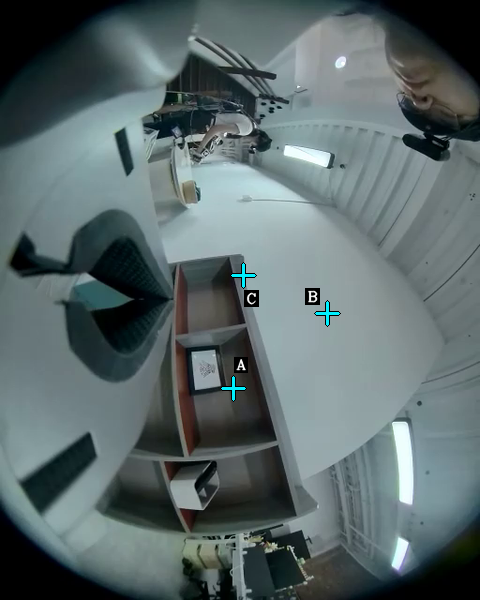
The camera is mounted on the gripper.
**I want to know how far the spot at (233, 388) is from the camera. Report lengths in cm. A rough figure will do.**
41 cm

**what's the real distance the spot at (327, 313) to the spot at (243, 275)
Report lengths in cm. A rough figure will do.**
44 cm

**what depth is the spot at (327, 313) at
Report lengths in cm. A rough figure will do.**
59 cm

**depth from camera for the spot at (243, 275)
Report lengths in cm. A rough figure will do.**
68 cm

